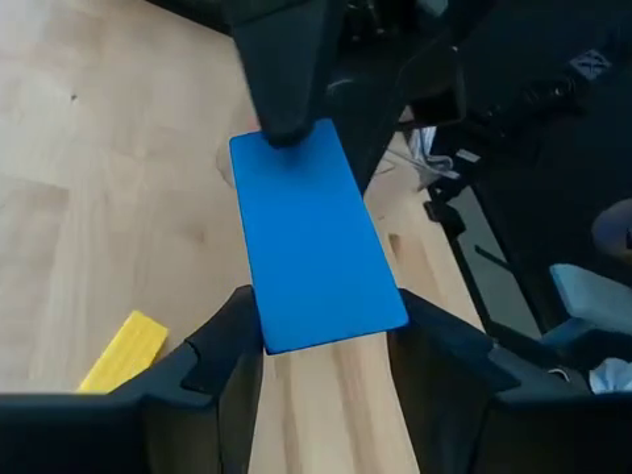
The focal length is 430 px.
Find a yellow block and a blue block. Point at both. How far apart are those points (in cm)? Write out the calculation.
Yellow block: pixel (128, 356), depth ≈ 22.4 cm
Blue block: pixel (324, 285), depth ≈ 9.0 cm
Offset in the image plane ≈ 10.3 cm
Depth offset = 22.4 - 9.0 = 13.4 cm
Total distance = √(offset in the image plane² + depth offset²) = √(10.3² + 13.4²) = 16.9 cm
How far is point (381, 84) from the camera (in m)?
0.148
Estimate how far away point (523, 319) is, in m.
2.022
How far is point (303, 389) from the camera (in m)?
0.279
